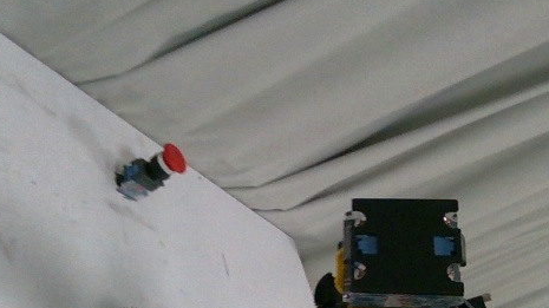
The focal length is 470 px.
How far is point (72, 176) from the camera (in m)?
0.469
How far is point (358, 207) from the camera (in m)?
0.163
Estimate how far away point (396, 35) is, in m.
0.570
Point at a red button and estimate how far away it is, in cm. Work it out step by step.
Location: (174, 158)
Endpoints: (164, 145), (182, 171)
Size in pixels = √((182 − 164)² + (171 − 145)²) = 32 px
Real size ≈ 3.5 cm
Distance from the camera = focal length × real size ÷ size in pixels = 470 × 3.5 ÷ 32 = 51.4 cm
